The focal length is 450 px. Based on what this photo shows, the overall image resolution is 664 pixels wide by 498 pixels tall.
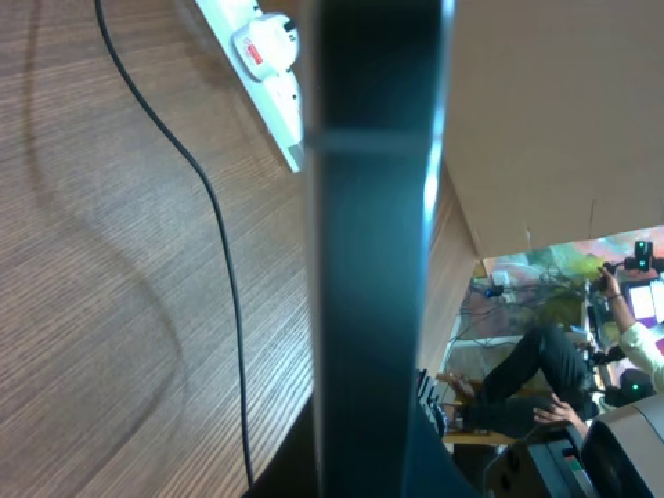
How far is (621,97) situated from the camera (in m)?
0.661

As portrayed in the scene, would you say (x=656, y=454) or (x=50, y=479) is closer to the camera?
(x=656, y=454)

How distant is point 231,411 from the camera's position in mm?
382

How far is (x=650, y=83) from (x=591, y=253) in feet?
6.025

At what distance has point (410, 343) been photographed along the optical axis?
5.4 cm

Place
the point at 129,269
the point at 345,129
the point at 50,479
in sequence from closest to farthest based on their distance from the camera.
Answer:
1. the point at 345,129
2. the point at 50,479
3. the point at 129,269

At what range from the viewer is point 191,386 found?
0.357 metres

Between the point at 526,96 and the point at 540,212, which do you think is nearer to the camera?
the point at 526,96

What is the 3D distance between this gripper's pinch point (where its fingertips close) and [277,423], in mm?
353

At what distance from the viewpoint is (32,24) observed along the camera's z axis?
1.008ft

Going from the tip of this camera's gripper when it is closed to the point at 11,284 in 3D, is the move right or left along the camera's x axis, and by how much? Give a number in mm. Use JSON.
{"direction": "left", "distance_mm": 193}

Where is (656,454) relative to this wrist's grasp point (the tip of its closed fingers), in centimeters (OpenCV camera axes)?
(7.4, 1.7, 0.9)

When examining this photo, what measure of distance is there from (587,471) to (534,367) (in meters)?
1.731

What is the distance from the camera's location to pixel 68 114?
316 millimetres

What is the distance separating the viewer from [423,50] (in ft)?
0.138

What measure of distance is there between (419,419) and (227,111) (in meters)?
0.409

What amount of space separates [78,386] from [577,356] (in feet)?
5.924

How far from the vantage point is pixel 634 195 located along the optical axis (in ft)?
2.425

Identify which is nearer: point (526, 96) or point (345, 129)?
point (345, 129)

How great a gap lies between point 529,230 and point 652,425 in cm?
82.0

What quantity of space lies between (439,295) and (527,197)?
0.266m

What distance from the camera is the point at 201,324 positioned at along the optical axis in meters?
0.372

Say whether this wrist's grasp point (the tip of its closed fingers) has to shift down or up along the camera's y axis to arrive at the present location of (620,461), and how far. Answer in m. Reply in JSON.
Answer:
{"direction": "down", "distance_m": 0.022}

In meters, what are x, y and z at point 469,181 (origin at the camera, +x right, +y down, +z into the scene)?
(0.268, -0.130, 0.853)

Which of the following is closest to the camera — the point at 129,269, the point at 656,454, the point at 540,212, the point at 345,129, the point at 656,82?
the point at 345,129

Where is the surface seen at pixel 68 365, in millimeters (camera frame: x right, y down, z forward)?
(-165, 74, 291)

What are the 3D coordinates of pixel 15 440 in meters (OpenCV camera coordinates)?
(-0.179, 0.109, 0.264)
